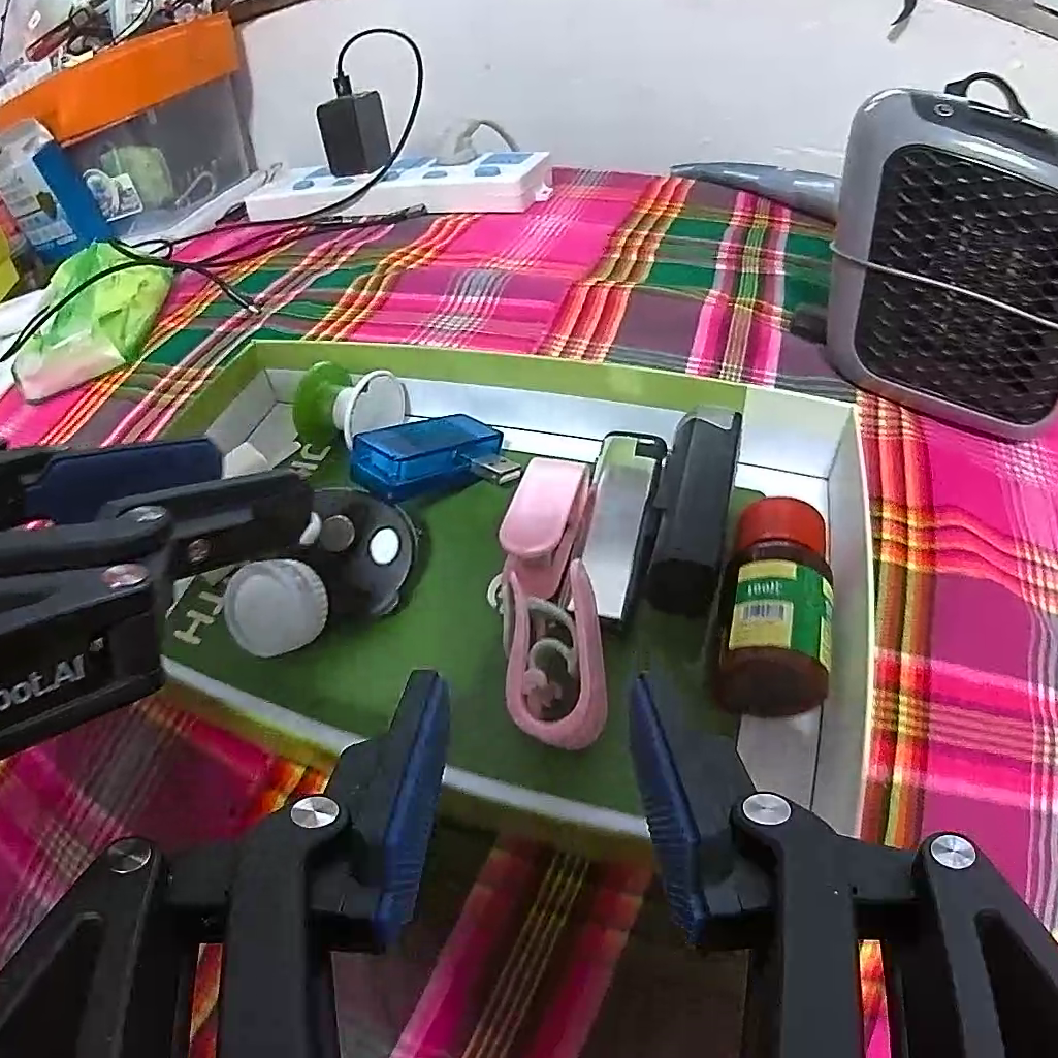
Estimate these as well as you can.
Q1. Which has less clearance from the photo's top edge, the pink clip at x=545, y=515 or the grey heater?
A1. the grey heater

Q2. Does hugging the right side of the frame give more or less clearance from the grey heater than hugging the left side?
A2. less

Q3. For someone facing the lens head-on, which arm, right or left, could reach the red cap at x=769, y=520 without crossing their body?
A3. left

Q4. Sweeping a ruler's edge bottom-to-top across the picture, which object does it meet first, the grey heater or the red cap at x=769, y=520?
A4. the red cap

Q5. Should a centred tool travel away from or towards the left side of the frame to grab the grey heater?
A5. away from

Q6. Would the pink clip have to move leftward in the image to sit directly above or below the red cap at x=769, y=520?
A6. no

